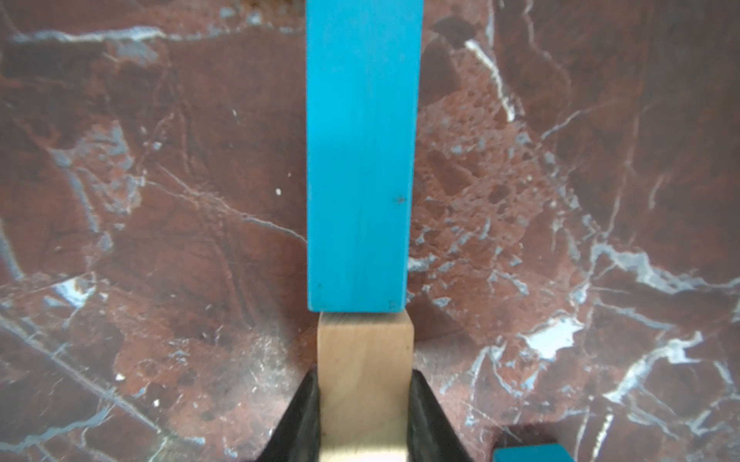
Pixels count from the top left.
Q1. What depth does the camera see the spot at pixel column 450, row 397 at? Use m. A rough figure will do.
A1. That's 0.10 m.

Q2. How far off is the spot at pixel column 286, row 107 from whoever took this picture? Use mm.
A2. The depth is 81 mm.

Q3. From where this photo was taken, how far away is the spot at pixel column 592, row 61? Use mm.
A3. Its depth is about 83 mm.

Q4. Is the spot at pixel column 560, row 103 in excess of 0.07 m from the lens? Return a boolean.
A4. True

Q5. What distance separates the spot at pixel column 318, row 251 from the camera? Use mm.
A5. I'd estimate 75 mm.

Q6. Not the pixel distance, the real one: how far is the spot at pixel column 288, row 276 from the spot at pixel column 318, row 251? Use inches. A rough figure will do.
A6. ~1 in

